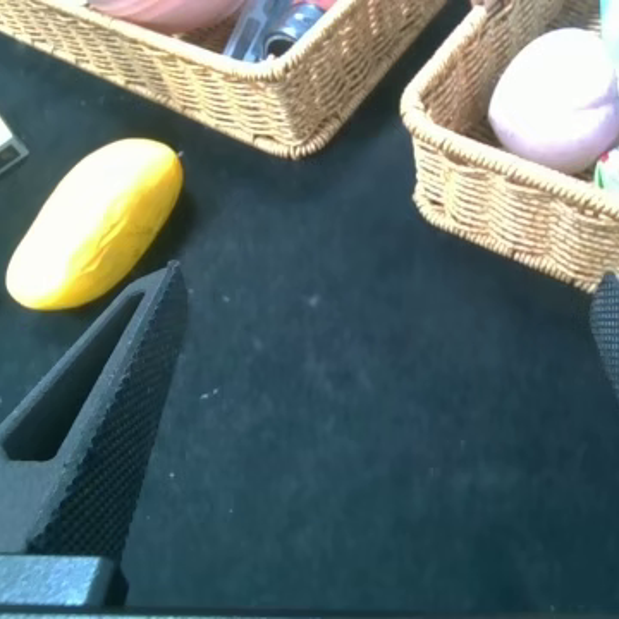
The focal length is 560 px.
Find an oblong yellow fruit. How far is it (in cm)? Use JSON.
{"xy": [97, 224], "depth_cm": 30.2}
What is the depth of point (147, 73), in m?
0.372
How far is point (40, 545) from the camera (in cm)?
6.7
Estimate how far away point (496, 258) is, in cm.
28.4
